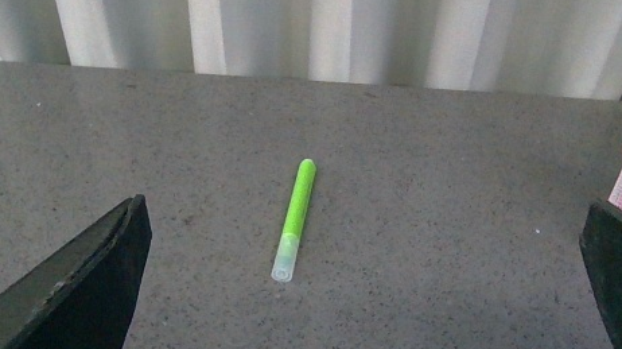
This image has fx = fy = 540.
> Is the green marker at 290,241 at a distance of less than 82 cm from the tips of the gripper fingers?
yep
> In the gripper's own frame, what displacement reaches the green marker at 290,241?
left: 2.6 cm / down: 23.1 cm / forward: 23.4 cm
